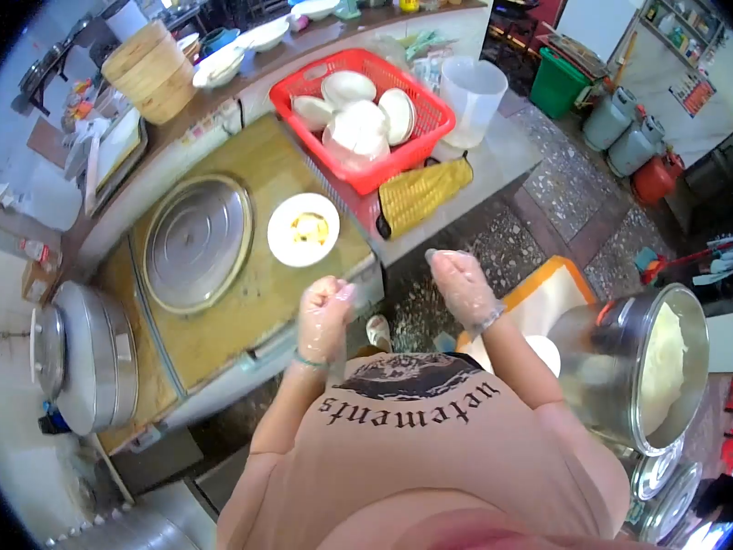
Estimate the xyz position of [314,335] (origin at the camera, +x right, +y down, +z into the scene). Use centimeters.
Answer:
(-6.2, 7.1, 32.3)

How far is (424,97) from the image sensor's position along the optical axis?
0.69 m

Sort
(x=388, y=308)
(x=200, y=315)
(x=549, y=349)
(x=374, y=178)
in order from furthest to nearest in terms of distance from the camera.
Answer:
(x=388, y=308)
(x=374, y=178)
(x=200, y=315)
(x=549, y=349)

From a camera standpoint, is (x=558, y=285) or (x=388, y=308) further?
(x=388, y=308)

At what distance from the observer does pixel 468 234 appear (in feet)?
4.90

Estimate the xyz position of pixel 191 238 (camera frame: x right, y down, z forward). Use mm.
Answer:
(-491, -104, 677)

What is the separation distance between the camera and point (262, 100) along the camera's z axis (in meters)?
0.81

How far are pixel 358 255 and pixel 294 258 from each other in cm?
15.2

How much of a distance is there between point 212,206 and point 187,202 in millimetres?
104

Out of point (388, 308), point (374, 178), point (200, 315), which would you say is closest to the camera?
point (200, 315)

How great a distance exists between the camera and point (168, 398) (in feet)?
2.02

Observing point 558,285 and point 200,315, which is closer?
point 200,315

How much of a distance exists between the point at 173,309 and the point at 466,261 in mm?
761

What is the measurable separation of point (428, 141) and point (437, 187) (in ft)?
0.46

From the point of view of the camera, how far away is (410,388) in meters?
0.29

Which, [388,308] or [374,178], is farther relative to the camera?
[388,308]

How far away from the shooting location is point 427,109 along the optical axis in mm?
721

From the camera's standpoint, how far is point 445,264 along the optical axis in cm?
34.0

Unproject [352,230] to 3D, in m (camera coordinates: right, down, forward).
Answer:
(-0.034, -0.108, 0.683)

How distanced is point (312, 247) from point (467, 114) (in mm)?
520

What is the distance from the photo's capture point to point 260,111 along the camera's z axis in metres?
0.82

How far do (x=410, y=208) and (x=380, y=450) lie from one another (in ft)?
2.15

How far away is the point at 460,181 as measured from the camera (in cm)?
76.7
